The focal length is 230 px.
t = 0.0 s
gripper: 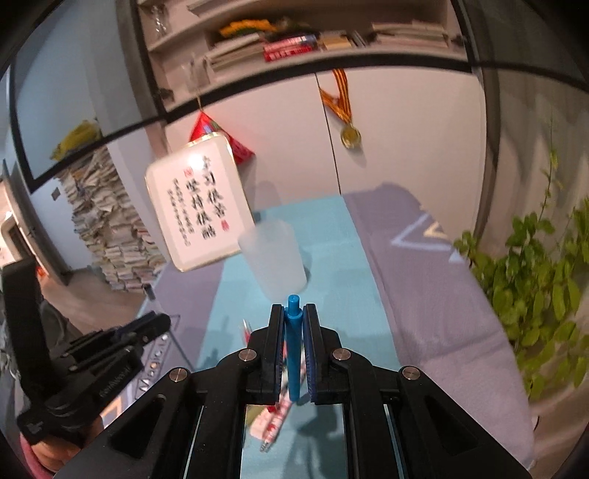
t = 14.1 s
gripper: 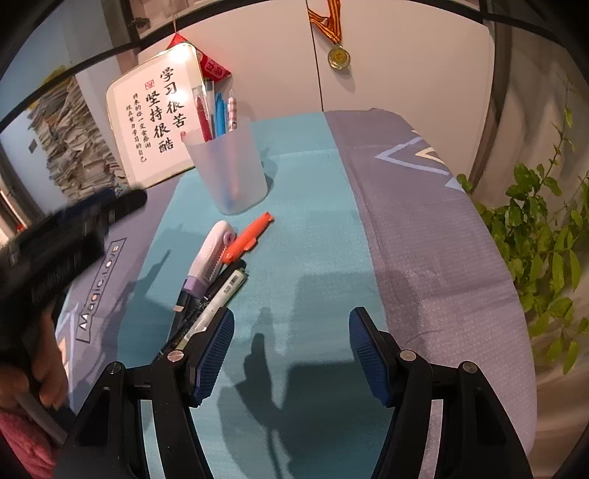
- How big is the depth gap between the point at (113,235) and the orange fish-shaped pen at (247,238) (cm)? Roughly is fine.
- ~7 centimetres
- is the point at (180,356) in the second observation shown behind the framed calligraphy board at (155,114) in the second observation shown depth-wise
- no
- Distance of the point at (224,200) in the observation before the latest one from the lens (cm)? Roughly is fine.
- ~42 centimetres
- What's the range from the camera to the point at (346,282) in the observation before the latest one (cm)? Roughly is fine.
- ~32 centimetres
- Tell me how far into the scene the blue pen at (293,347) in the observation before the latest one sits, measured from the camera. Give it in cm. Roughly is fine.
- ~13 centimetres
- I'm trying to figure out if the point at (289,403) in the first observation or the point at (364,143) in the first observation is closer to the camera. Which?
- the point at (289,403) in the first observation
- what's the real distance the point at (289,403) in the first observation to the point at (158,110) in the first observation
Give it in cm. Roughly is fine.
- ~85 centimetres
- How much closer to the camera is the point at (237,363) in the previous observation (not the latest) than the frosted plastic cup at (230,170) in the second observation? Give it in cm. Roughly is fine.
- 13 centimetres
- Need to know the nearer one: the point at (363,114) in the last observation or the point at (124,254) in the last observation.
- the point at (124,254) in the last observation
